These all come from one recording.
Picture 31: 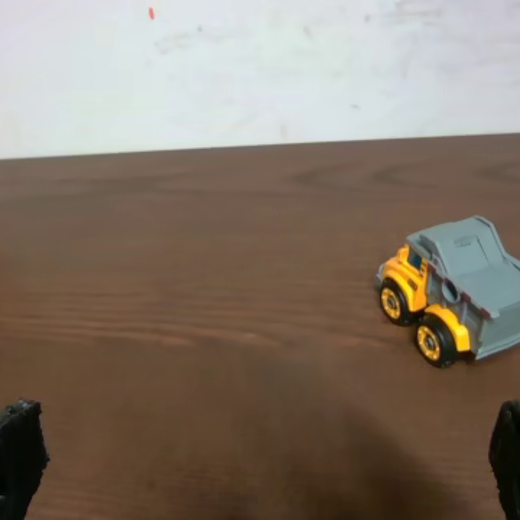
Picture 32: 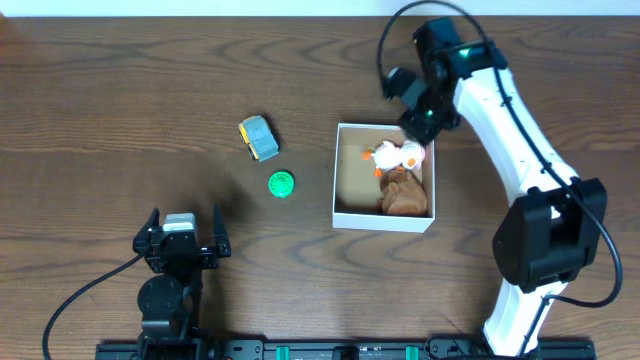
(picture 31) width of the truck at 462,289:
9cm
